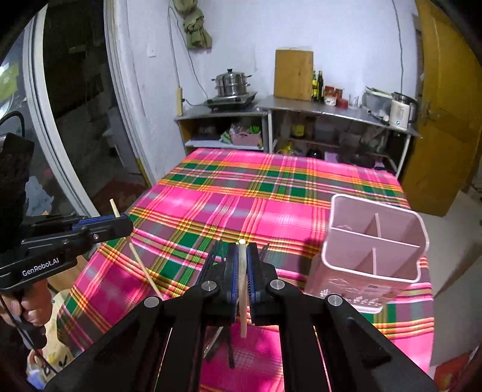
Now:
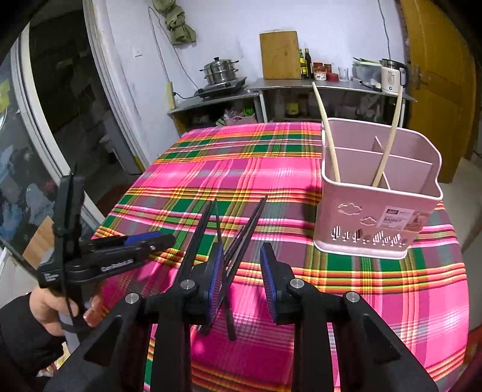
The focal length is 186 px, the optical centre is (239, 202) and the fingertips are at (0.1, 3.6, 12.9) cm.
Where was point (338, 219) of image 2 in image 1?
[328, 286]
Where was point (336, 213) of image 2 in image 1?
[327, 282]
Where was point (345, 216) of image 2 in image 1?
[333, 285]
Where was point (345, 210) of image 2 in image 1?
[335, 282]
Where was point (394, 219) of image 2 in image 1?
[373, 290]
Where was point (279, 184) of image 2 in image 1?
[281, 232]
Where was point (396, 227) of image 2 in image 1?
[374, 294]
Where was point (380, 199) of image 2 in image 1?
[364, 279]
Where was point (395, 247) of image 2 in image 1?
[371, 305]
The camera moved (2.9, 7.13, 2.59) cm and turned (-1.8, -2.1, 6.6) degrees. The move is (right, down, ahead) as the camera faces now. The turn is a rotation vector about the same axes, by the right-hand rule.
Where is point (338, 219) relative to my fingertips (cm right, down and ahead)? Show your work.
In image 1: (328, 286)
Lens distortion: too large to triangulate
Depth by eye ≈ 18.0 cm
Right of the camera ≈ 10.7 cm
Down from the camera ≈ 1.8 cm
Offset = (right, down, depth) - fingertips = (10.7, 1.8, 18.0) - (0.1, 3.6, 12.9) = (10.6, -1.8, 5.1) cm
Is that point where the fingertips would close? no
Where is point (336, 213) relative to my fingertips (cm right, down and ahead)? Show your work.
In image 1: (327, 282)
Lens distortion: too large to triangulate
Depth by eye ≈ 17.6 cm
Right of the camera ≈ 10.2 cm
Down from the camera ≈ 1.1 cm
Offset = (right, down, depth) - fingertips = (10.2, 1.1, 17.6) - (0.1, 3.6, 12.9) = (10.1, -2.5, 4.7) cm
Is that point where the fingertips would close? no
